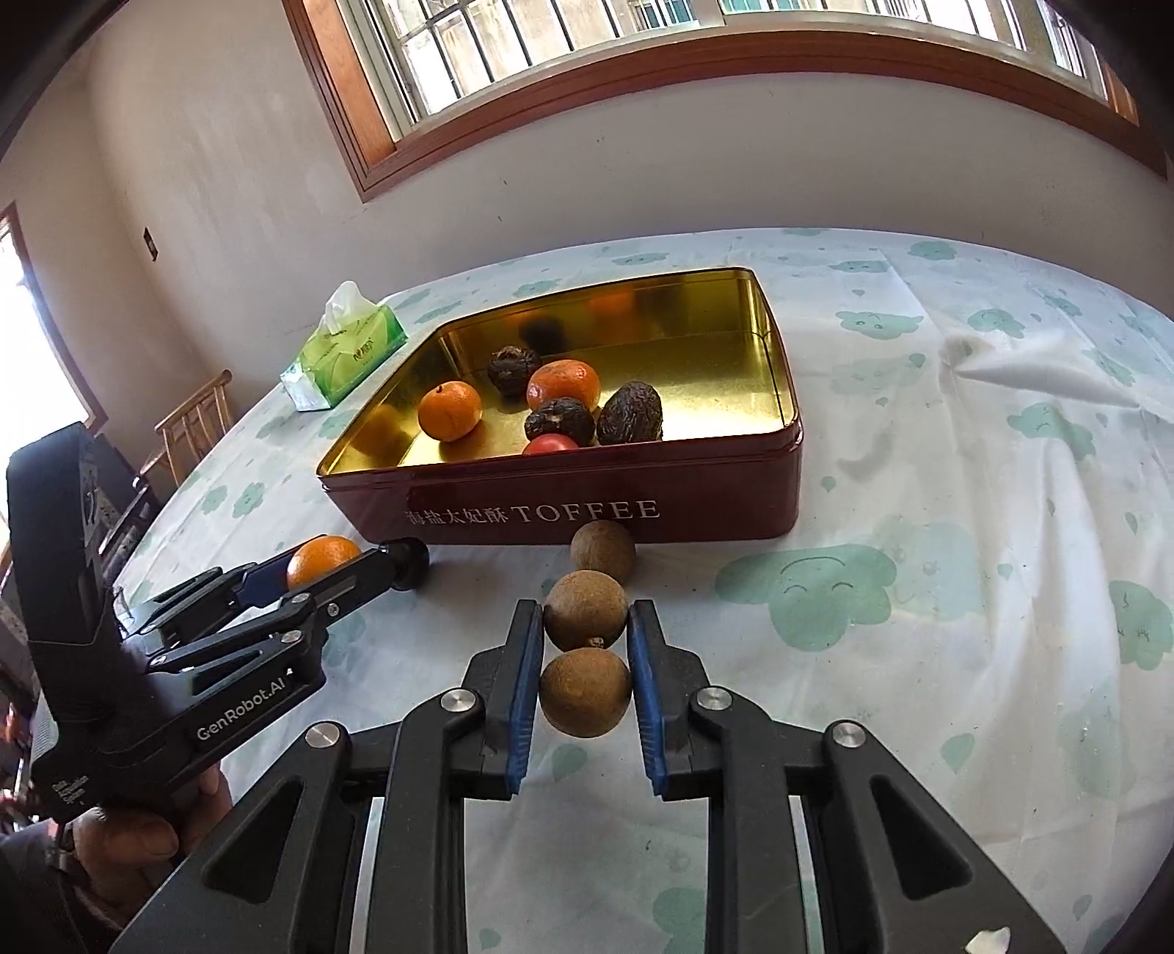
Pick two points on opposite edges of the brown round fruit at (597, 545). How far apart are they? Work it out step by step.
True span ≈ 2.5 cm
Edges: (572, 537), (635, 558)
Apparent span = √((635 - 572)² + (558 - 537)²) = 66 px
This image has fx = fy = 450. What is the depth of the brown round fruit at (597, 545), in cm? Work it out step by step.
Distance = focal length × true span / apparent span = 450 × 2.5 / 66 = 17.0 cm
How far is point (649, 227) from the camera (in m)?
0.615
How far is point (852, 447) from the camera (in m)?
0.187
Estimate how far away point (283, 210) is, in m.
0.840
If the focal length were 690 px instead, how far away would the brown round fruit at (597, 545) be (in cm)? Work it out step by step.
Distance = focal length × true span / apparent span = 690 × 2.5 / 66 = 26.1 cm
